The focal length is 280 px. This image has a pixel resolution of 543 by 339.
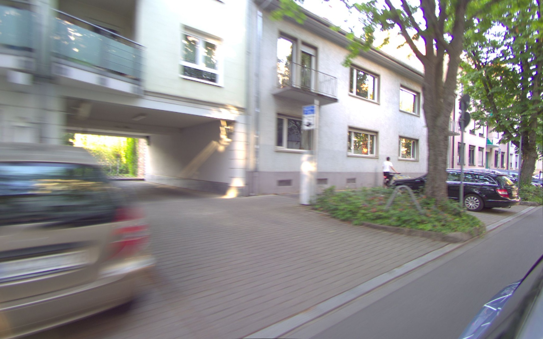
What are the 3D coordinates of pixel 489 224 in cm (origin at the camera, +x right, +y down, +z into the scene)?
(586, 149, 744)

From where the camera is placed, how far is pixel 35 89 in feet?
21.5

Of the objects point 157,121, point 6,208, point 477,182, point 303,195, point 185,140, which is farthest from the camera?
point 185,140

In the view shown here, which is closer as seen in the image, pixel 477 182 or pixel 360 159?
pixel 477 182

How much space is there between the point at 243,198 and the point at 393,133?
12.1 meters

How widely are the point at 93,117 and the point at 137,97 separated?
5.01 metres

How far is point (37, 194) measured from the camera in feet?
7.01

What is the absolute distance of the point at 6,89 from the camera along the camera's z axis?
6258 millimetres

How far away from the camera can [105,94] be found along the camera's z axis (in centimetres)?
747

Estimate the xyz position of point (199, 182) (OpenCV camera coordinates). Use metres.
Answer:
(-3.01, 0.68, 12.42)

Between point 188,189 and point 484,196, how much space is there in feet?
38.3

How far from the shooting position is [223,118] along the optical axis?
1001cm

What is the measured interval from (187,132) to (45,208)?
11841mm

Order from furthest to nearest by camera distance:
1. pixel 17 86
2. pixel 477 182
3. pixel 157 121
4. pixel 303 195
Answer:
pixel 157 121, pixel 477 182, pixel 303 195, pixel 17 86

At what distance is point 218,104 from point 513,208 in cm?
1152

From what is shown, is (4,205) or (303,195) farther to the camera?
(303,195)

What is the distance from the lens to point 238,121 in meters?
10.2

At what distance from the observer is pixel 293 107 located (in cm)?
1193

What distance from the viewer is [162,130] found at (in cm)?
1363

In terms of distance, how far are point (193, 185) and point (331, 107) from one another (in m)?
7.42

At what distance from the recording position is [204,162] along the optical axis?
1218cm

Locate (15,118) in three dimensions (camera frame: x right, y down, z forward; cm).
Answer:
(-571, -104, 636)

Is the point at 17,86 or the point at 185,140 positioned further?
the point at 185,140
